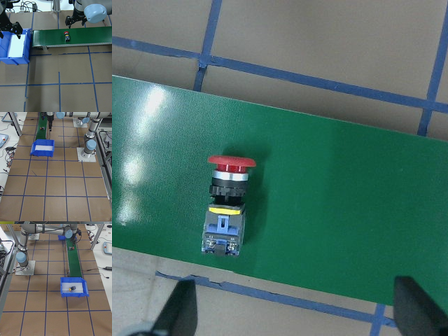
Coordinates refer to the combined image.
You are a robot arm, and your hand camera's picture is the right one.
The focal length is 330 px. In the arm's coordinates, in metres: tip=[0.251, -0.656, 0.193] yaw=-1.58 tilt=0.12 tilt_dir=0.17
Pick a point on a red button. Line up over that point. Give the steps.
Red button: at (228, 206)
Going straight down, the gripper lands at: (286, 235)
Offset right in the picture ≈ -0.047 m
Offset up in the picture ≈ 0.029 m
Picture right, in the arm's axes = (cos(yaw), sin(yaw)) = (cos(-1.58), sin(-1.58)) = (-0.009, -1.000)
Picture up, in the arm's axes = (-sin(yaw), cos(yaw)) = (1.000, -0.009)
Move = offset right × picture right + offset up × picture up = -0.047 × (-0.009, -1.000) + 0.029 × (1.000, -0.009) = (0.029, 0.047) m
Target = tip + move = (0.251, -0.656) + (0.029, 0.047) = (0.280, -0.609) m
Distance to move = √(0.029² + 0.047²) = 0.055 m
Lined up to begin with (within 0.02 m)? 0.055 ≥ 0.02, so no
